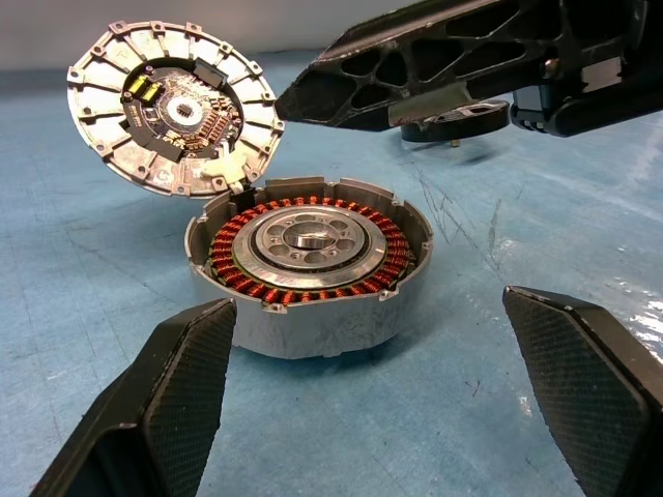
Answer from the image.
Find the depth of the surface at column 469, row 315. Answer in meters. Leave out the unit. 0.170
how far away is the surface at column 536, row 297 from the camera in this shot
Answer in meters. Leave out the unit. 0.091
I want the one farther from the camera, the surface at column 93, row 291 or the surface at column 46, row 177. surface at column 46, row 177
Along the viewing direction, how far away is the surface at column 299, row 116 (meters)? Leave out the unit. 0.111
Based on this photo, what's the distance between the surface at column 299, row 116 and the surface at column 536, row 297 (meters)? Leave out the unit. 0.074
Identify the one closer to the camera: the surface at column 135, row 384 or the surface at column 270, row 391. surface at column 135, row 384
